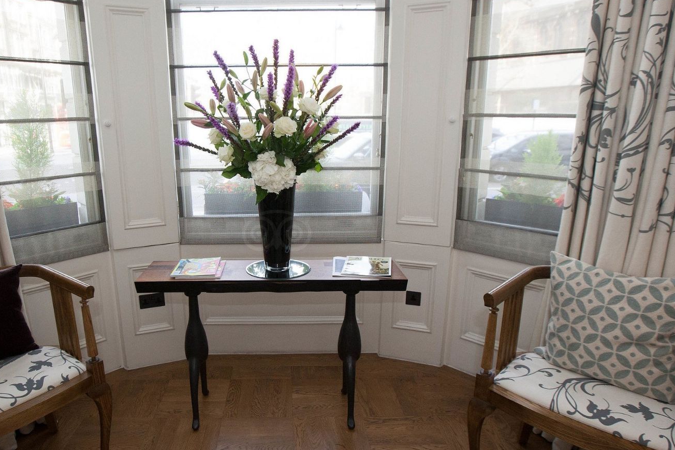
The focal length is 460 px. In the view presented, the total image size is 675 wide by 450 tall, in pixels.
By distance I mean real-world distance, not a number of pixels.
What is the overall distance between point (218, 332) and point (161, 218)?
2.61 feet

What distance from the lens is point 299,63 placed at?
2554mm

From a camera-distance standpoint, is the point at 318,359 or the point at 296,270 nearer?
the point at 296,270

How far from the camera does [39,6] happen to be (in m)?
2.11

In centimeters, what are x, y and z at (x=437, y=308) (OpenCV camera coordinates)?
(55, 48, 275)

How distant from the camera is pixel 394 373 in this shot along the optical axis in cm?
271

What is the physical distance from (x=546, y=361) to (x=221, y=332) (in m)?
1.77

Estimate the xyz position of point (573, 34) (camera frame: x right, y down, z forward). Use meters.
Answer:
(1.02, -0.84, 2.23)

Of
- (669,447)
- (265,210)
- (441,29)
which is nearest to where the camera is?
(669,447)

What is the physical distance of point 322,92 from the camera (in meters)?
2.24

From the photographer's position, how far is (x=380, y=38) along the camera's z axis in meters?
2.62

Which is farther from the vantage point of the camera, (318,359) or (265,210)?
(318,359)

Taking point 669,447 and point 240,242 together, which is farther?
point 240,242

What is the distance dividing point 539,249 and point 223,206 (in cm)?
166

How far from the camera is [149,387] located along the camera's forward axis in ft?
7.99

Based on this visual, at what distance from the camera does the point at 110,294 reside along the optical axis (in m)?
2.49

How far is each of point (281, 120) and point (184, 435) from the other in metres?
1.49

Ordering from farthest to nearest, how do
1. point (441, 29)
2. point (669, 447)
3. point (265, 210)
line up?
point (441, 29) → point (265, 210) → point (669, 447)

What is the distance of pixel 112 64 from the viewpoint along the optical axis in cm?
229

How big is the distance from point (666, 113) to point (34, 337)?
9.53ft

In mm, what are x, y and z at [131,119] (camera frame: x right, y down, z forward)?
(-1107, -563, 2377)

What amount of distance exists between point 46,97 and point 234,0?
1105mm

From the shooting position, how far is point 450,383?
2639 mm
